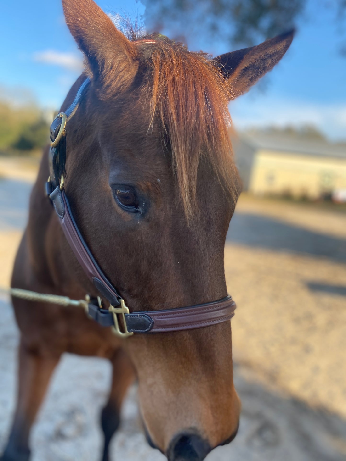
The distance between the lens and the brass buckle seen at (116, 321) is 56.8 cm.
Point (105, 111) appears at a camera distance of 52.4 cm.
Point (134, 269) has a depth from the camera of 52.3 cm.
The estimated distance from point (105, 111) to the brass buckle seen at (116, 321) is 28.8 cm.
